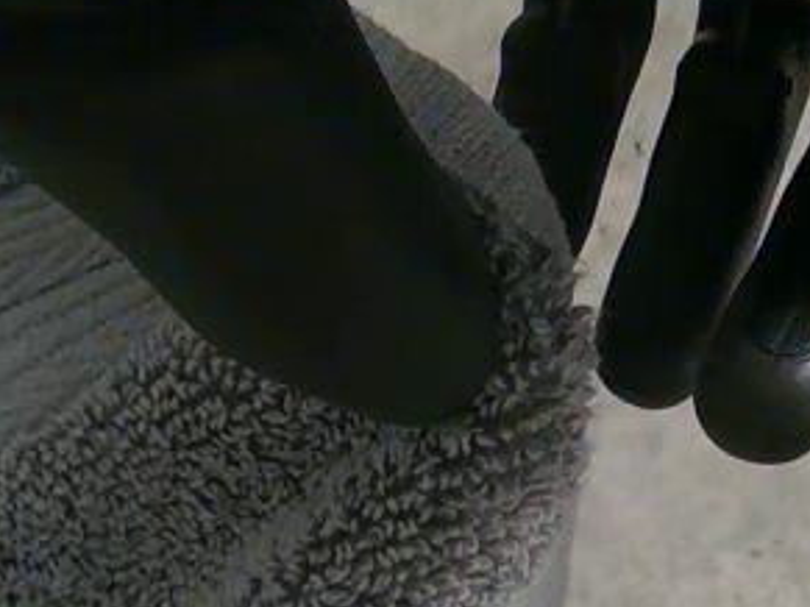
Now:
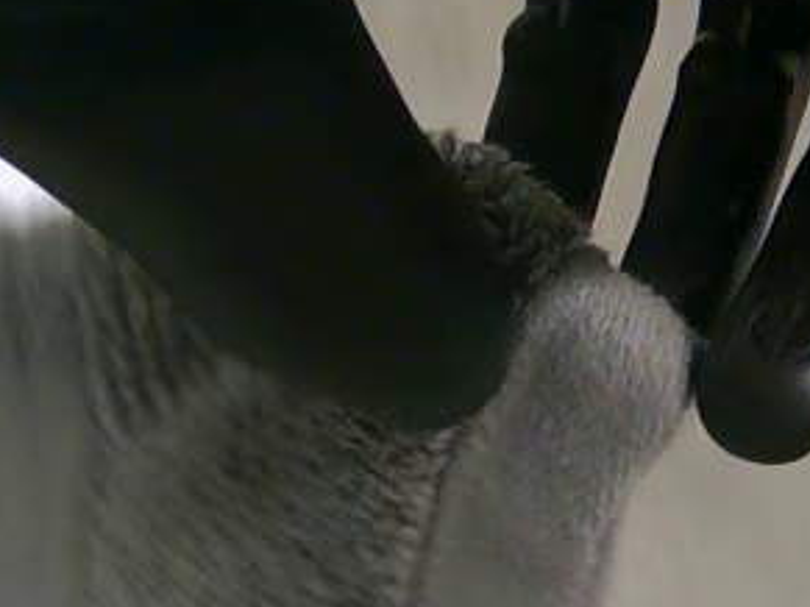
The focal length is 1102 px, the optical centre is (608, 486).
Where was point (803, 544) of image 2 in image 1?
out of view
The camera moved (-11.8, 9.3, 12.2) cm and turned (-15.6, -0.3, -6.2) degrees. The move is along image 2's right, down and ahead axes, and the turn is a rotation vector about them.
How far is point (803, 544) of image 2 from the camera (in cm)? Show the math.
In image 1: out of view, so can't triangulate
Estimated depth ≈ 62.6 cm
